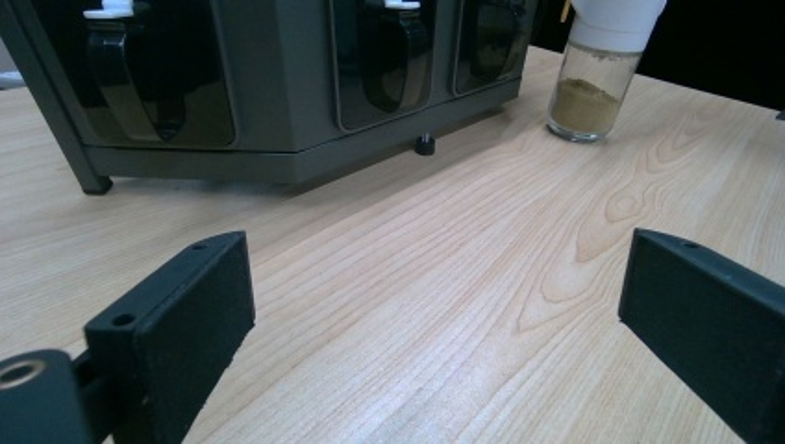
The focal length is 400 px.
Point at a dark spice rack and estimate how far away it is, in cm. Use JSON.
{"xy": [278, 84], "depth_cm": 21.3}
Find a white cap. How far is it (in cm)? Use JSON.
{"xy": [617, 21], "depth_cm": 31.3}
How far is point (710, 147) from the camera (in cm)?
39.8
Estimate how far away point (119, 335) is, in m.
0.058
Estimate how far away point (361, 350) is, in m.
0.178
